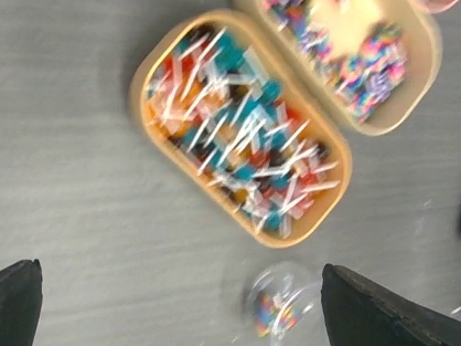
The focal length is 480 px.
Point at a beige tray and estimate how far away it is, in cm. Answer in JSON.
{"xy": [320, 130], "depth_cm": 38.4}
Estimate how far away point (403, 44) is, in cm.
40.8
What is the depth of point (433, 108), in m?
0.47
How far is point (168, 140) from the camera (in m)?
0.35
